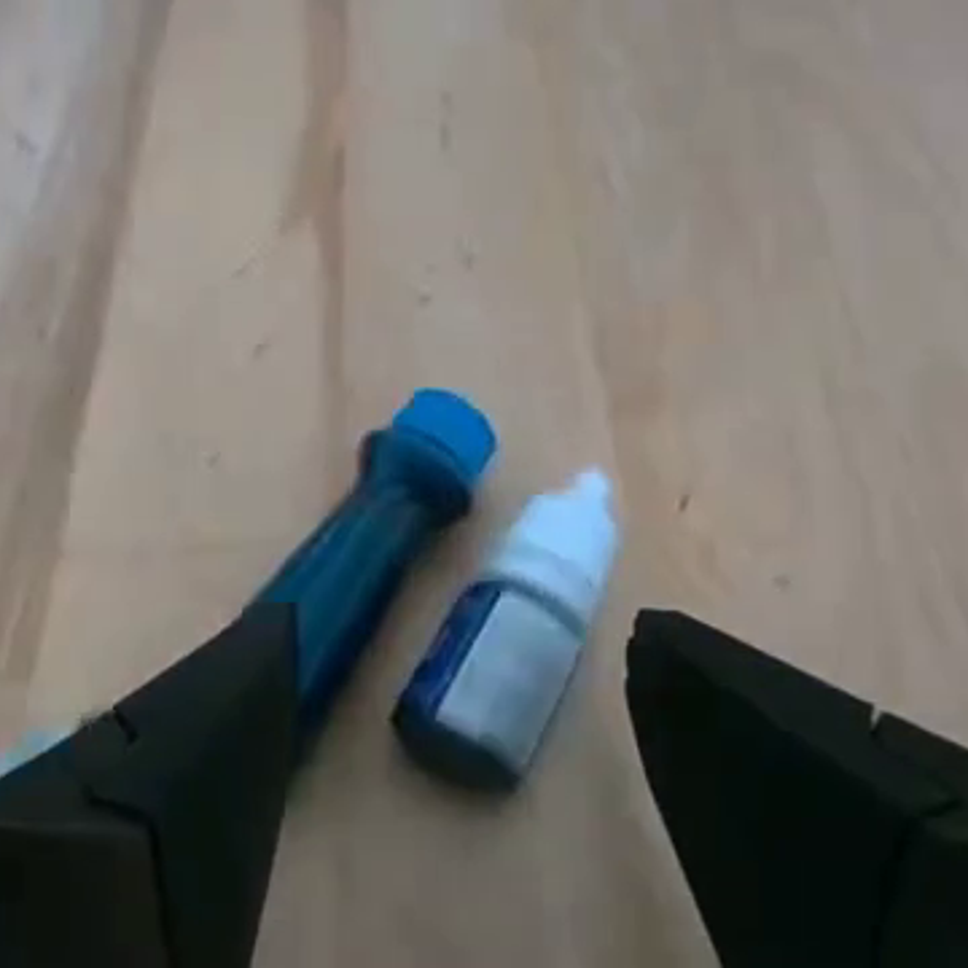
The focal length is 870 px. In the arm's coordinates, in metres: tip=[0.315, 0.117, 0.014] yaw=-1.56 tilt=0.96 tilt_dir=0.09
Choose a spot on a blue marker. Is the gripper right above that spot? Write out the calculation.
Blue marker: pixel (377, 528)
Spot straight below the gripper: (464, 667)
Error right in the picture ~ -0.013 m
Error up in the picture ~ 0.024 m
Picture right, in the arm's axes = (cos(yaw), sin(yaw)) = (cos(-1.56), sin(-1.56)) = (0.011, -1.000)
Picture up, in the arm's axes = (-sin(yaw), cos(yaw)) = (1.000, 0.011)
Move = error right * picture right + error up * picture up = -0.013 * (0.011, -1.000) + 0.024 * (1.000, 0.011) = (0.024, 0.013) m
Target = tip + move = (0.315, 0.117) + (0.024, 0.013) = (0.339, 0.130) m
Length of the move = sqrt(0.024**2 + 0.013**2) = 0.027 m
Lined up (within 0.02 m)? 0.027 >= 0.02, so no
